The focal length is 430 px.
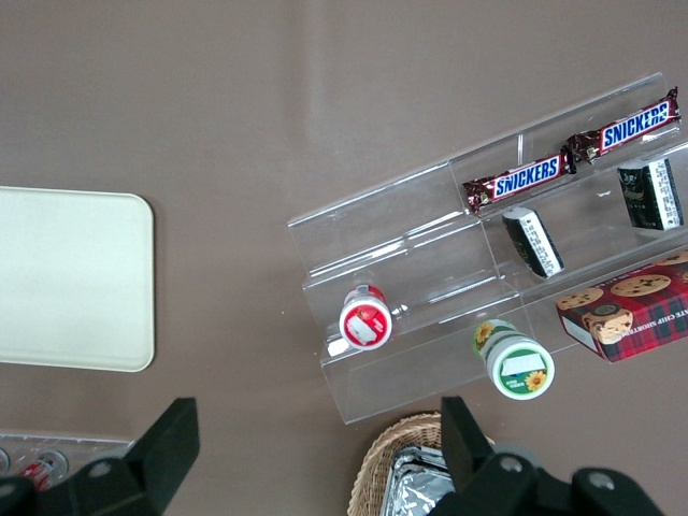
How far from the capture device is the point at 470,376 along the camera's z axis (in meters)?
0.51

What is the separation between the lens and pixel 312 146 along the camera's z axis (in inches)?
22.23

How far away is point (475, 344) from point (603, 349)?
0.349 ft

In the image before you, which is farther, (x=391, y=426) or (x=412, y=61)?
(x=391, y=426)

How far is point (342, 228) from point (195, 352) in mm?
277

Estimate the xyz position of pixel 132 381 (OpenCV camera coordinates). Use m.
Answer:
(-0.317, 0.184, 0.625)

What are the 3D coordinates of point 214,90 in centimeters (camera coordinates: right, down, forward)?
(-17.9, -21.6, 56.2)

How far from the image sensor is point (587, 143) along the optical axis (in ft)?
1.55

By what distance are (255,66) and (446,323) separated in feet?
1.39

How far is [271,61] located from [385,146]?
0.599 ft

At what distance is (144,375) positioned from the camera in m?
0.62

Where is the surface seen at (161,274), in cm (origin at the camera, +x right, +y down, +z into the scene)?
(-26.5, 2.8, 60.1)

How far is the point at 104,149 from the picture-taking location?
0.58 meters

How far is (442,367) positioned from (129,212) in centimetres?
46.7

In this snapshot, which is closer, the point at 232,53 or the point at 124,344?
the point at 232,53

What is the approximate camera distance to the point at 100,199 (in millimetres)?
593

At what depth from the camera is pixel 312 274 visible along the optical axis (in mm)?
584

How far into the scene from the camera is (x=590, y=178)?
540mm

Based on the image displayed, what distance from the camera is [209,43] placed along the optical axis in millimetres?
554

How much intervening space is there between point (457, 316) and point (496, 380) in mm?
223

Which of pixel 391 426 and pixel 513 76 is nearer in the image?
pixel 513 76
